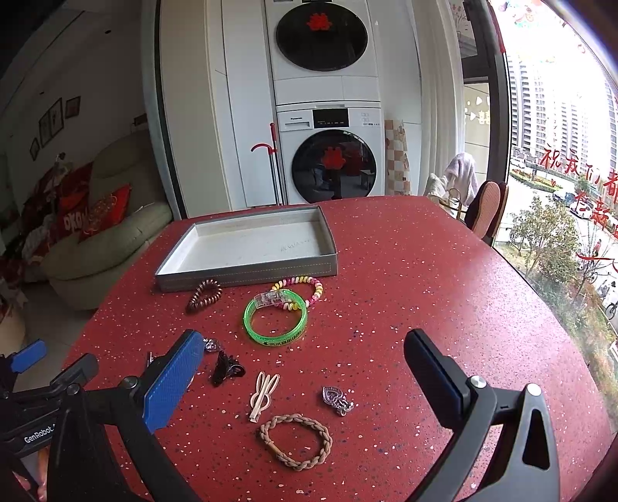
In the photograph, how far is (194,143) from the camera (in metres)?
0.953

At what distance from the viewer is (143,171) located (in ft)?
4.119

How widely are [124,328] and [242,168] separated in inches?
49.38

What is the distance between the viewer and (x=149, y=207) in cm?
104.5

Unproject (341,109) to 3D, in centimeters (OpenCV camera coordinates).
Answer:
(21.5, -85.4, 110.3)

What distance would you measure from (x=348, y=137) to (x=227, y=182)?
0.709 meters

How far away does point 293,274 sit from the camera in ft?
1.124

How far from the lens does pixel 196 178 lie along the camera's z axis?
1.056 m

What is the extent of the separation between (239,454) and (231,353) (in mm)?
119

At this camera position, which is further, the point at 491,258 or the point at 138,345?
the point at 491,258

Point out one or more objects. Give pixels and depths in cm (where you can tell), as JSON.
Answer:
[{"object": "window", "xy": [560, 193]}, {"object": "green bangle", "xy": [275, 323]}, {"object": "grey tray", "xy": [247, 276], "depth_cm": 34.0}, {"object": "pastel coil tie", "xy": [317, 287]}, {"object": "heart charm", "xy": [337, 400], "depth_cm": 18.6}, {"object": "braided band", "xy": [296, 440]}]

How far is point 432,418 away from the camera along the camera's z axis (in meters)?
0.155

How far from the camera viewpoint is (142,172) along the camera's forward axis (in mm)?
1255

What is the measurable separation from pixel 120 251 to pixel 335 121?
4.231ft

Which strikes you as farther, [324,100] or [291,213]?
[324,100]

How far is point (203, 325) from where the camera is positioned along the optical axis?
28.6cm

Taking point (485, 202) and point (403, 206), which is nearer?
point (403, 206)

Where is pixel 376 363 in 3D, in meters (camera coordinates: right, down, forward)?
(0.075, 0.102, 0.218)
